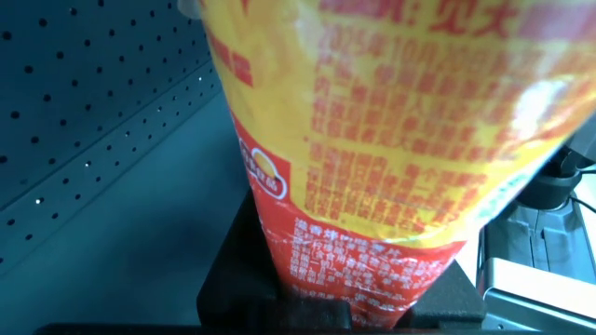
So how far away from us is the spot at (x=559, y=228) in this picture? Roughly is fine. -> I'd estimate 45 centimetres.
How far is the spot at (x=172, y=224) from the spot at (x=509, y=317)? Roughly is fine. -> Somewhere around 44 centimetres.
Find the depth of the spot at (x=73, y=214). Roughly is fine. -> Somewhere near 31 centimetres.
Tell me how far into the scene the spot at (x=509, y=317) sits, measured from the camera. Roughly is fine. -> Looks like 40 centimetres.
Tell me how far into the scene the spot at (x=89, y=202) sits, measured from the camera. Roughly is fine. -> 32 centimetres, roughly.
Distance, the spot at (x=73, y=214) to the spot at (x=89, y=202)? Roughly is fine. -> Looks like 2 centimetres.
